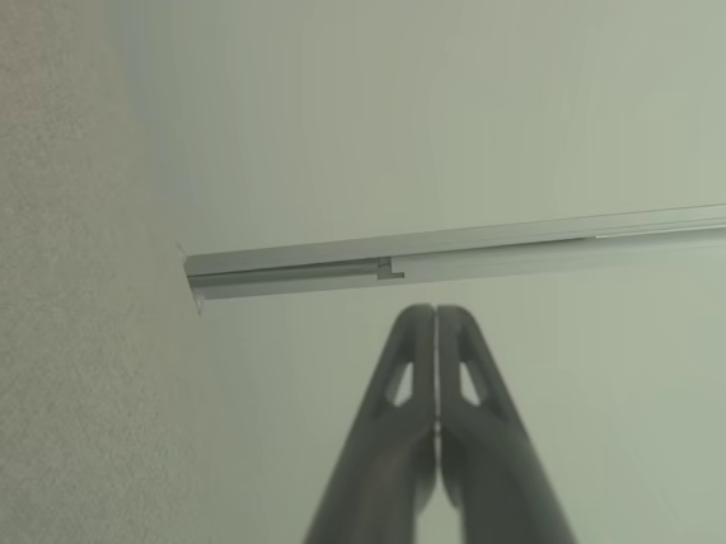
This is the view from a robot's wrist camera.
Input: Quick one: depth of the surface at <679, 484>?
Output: Around 960 mm.
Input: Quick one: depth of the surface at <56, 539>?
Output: Around 256 mm.
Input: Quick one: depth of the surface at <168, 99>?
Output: Around 694 mm.
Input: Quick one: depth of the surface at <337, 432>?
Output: Around 918 mm.
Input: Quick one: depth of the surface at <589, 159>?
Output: Around 708 mm.
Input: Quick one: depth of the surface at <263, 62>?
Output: Around 672 mm.
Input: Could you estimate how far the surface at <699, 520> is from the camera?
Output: Around 999 mm.
